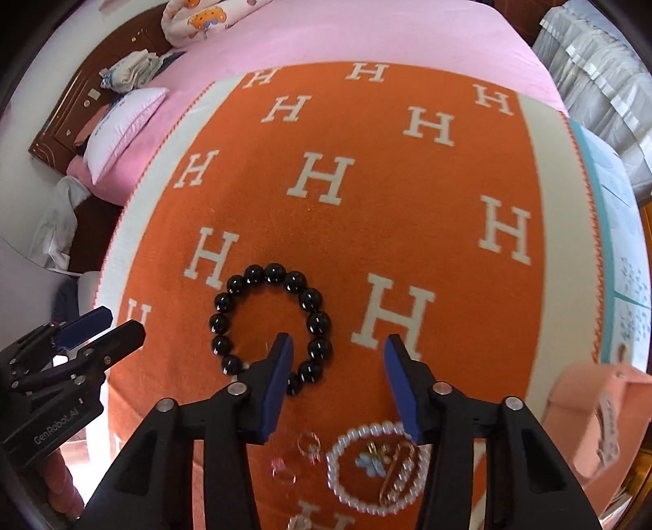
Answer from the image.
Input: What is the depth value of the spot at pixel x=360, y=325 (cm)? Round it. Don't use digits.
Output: seventeen centimetres
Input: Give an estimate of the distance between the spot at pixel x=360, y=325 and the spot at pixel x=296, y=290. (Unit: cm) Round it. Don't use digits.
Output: five centimetres
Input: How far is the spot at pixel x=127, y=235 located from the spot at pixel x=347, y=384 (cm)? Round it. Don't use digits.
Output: thirty-three centimetres
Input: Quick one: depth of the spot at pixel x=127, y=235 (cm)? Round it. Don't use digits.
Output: twenty-five centimetres
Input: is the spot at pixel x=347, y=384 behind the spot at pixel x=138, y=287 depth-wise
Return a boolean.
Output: false
